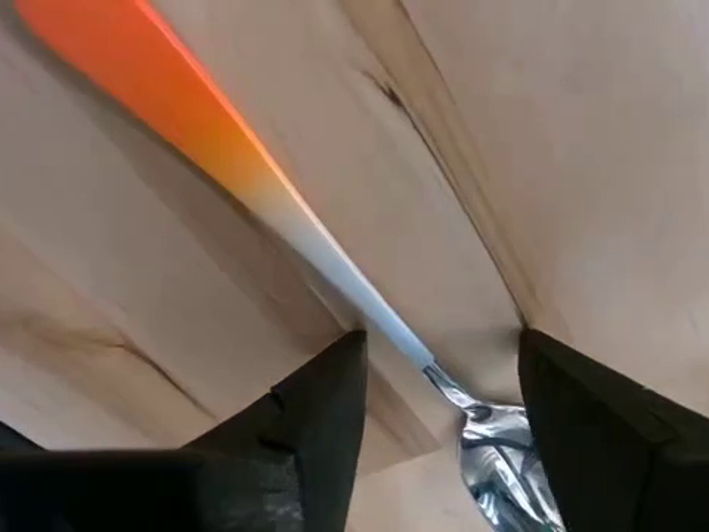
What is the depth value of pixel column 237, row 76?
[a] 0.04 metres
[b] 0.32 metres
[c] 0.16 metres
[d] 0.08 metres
[d] 0.08 metres
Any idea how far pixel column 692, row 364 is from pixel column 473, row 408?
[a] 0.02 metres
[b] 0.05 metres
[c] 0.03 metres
[b] 0.05 metres
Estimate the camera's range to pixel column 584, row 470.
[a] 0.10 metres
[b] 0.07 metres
[b] 0.07 metres
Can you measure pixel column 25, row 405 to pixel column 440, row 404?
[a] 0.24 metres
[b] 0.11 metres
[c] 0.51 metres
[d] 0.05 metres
[b] 0.11 metres
